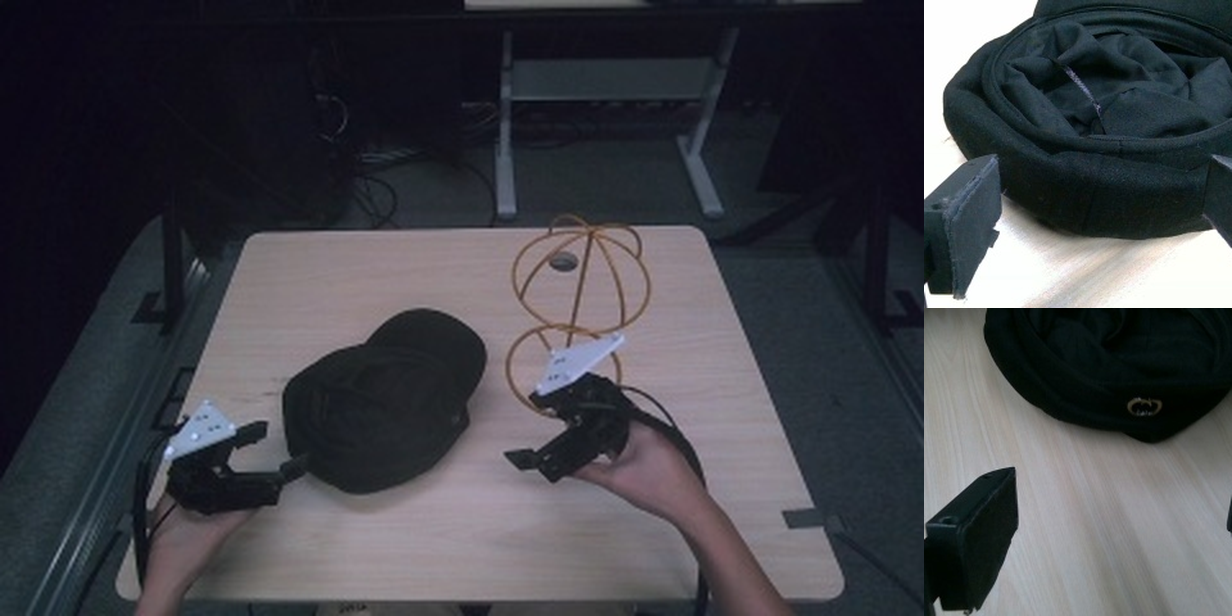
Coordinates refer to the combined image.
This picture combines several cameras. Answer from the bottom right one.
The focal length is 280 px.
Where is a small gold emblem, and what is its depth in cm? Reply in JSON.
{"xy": [1145, 406], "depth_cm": 19.9}
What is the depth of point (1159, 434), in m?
0.221
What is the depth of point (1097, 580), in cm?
18.4
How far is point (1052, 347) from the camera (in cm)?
23.3
